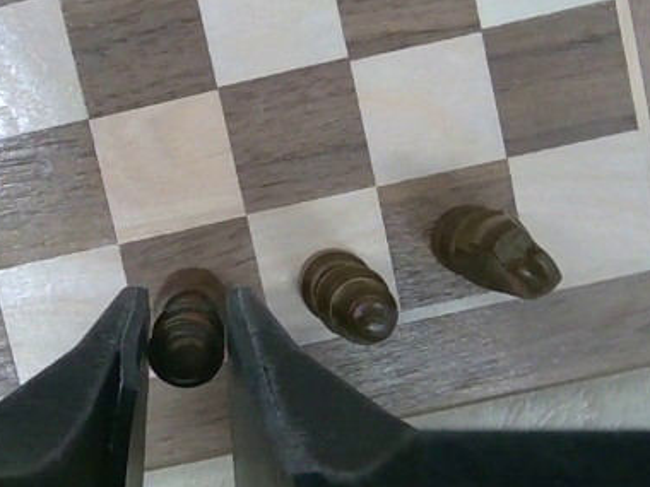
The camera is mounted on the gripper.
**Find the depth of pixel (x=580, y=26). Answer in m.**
It's 0.178 metres away.

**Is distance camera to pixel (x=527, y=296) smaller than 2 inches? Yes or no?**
No

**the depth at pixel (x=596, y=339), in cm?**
18.7 centimetres or so.

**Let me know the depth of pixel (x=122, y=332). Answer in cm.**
The camera is 11.1 centimetres from pixel (x=122, y=332).

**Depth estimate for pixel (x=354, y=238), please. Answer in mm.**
I'd estimate 176 millimetres.

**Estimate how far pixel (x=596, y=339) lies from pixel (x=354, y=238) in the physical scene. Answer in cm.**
approx 6.2 centimetres

